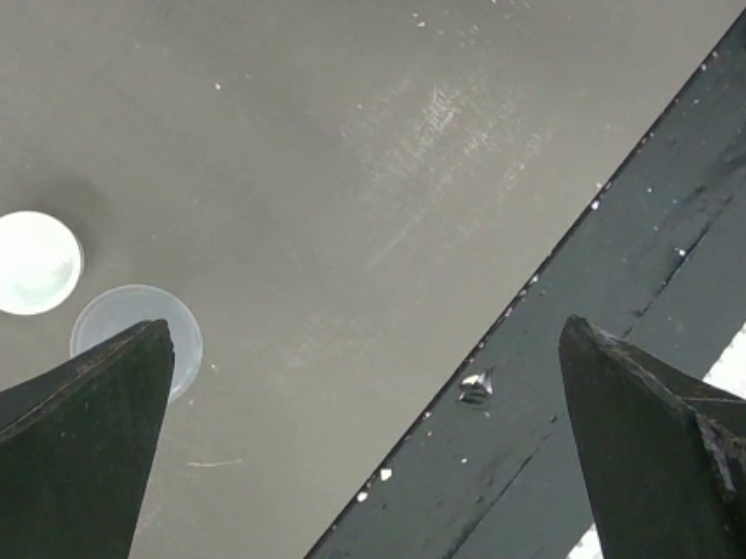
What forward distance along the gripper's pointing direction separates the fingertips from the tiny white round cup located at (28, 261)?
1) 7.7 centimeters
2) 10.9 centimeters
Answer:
2)
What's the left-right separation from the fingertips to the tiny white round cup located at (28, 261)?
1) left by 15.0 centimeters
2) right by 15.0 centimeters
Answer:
1)
